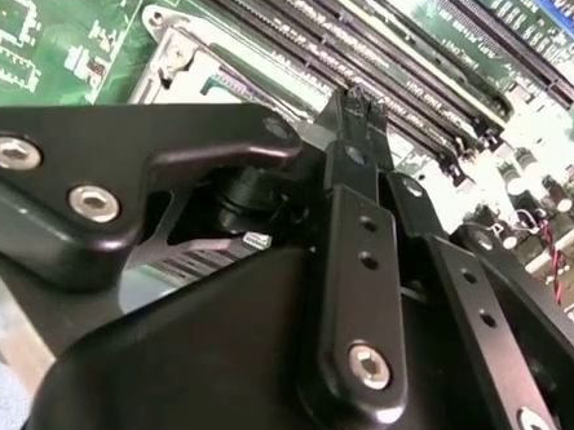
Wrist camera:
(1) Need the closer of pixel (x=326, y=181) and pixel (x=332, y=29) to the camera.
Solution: pixel (x=326, y=181)
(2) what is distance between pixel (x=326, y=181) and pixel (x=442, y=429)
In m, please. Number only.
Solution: 0.06
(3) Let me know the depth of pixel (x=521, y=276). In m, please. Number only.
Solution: 0.12
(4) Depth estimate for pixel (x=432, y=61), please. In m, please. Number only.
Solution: 0.19
